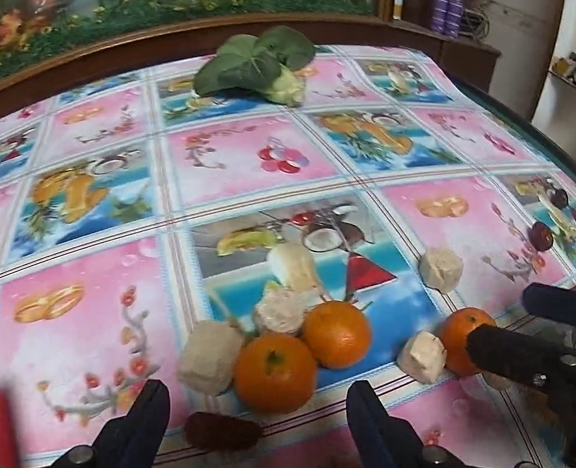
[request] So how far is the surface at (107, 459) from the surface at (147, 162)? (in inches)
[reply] approx. 10.3 inches
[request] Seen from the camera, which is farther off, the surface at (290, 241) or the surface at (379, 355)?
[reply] the surface at (290, 241)
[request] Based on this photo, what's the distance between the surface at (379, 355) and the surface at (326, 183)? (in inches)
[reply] approx. 5.5 inches
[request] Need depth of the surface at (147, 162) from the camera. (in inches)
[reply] approx. 11.1 inches
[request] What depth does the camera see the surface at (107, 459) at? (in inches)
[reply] approx. 2.5 inches
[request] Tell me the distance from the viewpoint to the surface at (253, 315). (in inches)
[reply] approx. 6.9 inches
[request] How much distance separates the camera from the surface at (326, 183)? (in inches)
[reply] approx. 10.3 inches
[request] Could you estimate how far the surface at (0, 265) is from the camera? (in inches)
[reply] approx. 7.6 inches
